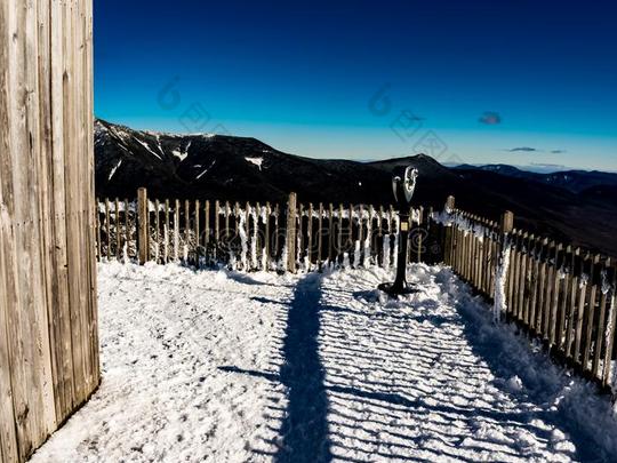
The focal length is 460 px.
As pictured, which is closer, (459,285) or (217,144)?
(459,285)

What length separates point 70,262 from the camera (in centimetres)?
380

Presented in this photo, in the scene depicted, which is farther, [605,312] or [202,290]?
[202,290]

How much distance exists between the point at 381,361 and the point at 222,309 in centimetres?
303

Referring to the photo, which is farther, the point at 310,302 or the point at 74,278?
the point at 310,302

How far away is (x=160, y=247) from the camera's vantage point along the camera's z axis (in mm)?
10180

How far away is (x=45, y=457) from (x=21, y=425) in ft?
1.14

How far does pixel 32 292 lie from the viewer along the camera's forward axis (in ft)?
10.6

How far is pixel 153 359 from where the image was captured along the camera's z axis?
206 inches

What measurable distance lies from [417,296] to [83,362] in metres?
5.36

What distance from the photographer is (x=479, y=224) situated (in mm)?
7755

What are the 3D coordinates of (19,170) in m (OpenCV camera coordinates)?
(-1.90, -0.40, 3.01)

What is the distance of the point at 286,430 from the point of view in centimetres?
381

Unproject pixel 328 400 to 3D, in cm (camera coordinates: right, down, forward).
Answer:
(19, 159, 430)

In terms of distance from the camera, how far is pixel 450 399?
14.3 ft

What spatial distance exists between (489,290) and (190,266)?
19.9ft

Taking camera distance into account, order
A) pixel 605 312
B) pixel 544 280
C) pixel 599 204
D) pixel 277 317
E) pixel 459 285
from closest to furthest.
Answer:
pixel 605 312 → pixel 544 280 → pixel 277 317 → pixel 459 285 → pixel 599 204

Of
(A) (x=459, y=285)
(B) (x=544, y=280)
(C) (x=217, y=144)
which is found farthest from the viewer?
(C) (x=217, y=144)

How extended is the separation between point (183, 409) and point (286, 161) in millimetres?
48484

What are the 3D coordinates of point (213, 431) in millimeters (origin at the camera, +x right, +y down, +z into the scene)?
(-787, 1649, 3773)

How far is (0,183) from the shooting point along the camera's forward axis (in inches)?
111

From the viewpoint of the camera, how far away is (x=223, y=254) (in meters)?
10.5
